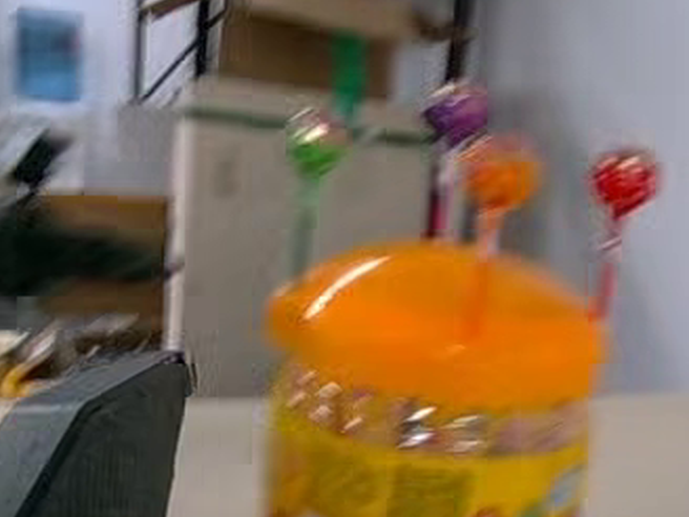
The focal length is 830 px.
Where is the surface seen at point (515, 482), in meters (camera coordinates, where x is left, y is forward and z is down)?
(-0.062, 0.294, 0.082)

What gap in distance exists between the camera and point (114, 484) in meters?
0.079

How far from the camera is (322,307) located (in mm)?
320

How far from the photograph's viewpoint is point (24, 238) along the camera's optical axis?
1.493ft

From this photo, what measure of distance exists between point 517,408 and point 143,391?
0.728ft

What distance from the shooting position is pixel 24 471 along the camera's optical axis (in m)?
0.069

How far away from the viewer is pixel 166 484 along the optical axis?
0.093 meters

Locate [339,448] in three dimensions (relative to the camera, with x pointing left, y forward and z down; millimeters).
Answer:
(2, 303, 70)

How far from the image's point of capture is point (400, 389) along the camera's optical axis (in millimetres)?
296

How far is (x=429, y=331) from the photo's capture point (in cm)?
30.4

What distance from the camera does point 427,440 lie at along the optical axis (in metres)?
0.291

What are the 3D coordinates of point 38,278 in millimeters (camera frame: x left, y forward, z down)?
(160, 460, 12)

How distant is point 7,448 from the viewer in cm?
7.3
